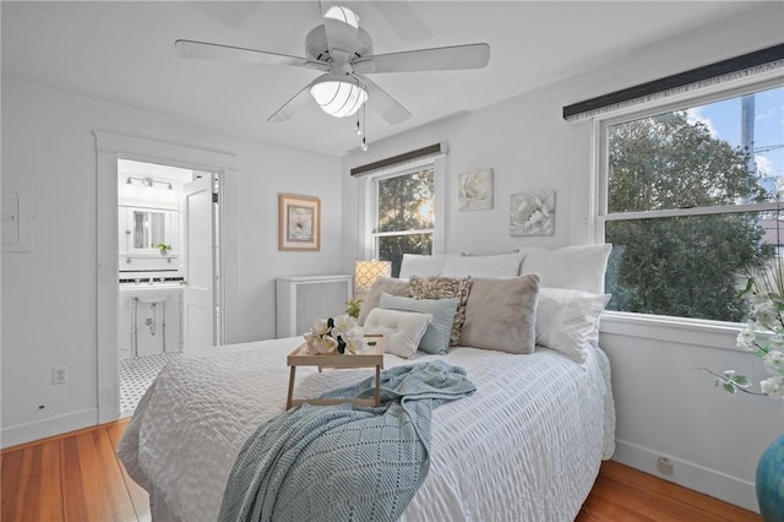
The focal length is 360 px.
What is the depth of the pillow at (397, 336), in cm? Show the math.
Endpoints: (365, 319), (422, 337)
Real span: about 31.1 cm
Span in the image = sqrt((422 - 365)^2 + (337 - 319)^2) = 60 px
Distance = focal length * real span / span in the image = 360 * 31.1 / 60 = 186.6 cm
